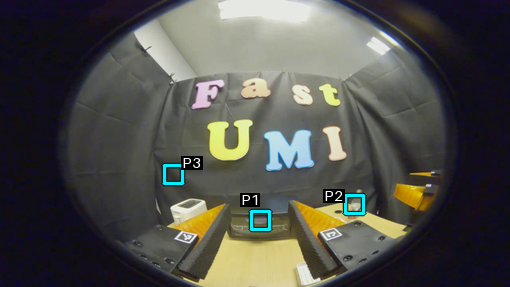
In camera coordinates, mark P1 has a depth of 455 millimetres.
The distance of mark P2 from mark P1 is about 561 millimetres.
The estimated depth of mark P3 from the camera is 848 millimetres.
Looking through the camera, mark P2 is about 497 millimetres away.
